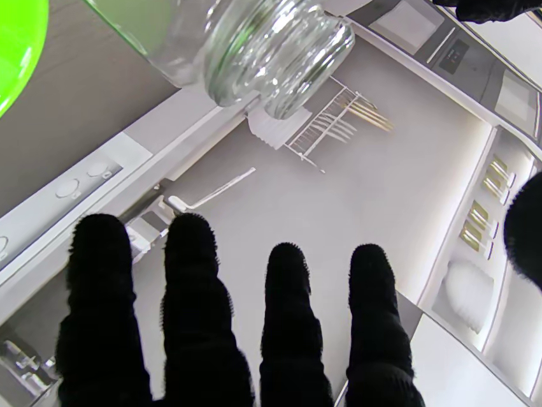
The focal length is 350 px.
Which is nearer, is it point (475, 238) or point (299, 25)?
point (299, 25)

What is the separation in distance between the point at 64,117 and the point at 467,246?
0.60m

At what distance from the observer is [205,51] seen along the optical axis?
6.54 inches

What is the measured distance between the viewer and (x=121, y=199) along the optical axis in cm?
45.9

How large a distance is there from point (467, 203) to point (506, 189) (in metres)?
0.12

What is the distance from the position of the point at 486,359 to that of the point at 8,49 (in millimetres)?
626

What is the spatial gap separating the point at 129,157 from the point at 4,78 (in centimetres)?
29.6

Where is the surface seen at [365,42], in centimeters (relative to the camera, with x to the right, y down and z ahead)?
(19.5, -33.3, 72.5)

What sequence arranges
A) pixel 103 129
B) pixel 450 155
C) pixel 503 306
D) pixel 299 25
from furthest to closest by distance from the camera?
pixel 450 155
pixel 503 306
pixel 103 129
pixel 299 25

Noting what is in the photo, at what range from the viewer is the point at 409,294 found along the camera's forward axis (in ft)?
1.66

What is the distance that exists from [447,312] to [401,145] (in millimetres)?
289

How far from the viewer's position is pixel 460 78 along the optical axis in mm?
774

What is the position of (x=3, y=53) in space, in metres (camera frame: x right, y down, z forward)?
(-0.143, -0.080, 0.184)

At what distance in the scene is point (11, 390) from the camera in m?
0.35

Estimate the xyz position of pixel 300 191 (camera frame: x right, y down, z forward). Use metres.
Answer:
(0.045, -0.019, 0.530)

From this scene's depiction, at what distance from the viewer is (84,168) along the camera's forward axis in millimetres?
459

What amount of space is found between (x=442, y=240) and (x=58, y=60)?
56.3 cm

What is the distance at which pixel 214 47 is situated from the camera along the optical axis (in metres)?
0.16

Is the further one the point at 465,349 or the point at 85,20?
the point at 465,349

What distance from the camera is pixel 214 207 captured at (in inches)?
19.25

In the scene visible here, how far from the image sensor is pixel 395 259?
526 millimetres

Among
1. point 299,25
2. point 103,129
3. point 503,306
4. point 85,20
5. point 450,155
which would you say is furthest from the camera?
point 450,155

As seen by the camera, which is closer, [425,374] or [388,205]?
[425,374]
